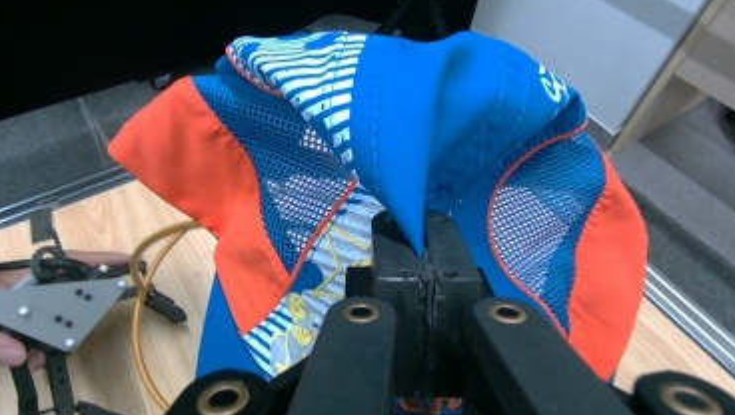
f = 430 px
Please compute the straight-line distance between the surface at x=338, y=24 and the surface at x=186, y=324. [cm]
158 centimetres
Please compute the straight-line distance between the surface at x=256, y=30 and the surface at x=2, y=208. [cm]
98 centimetres
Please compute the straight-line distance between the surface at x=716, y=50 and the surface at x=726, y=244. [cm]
56 centimetres
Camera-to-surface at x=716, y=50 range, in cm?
113 centimetres
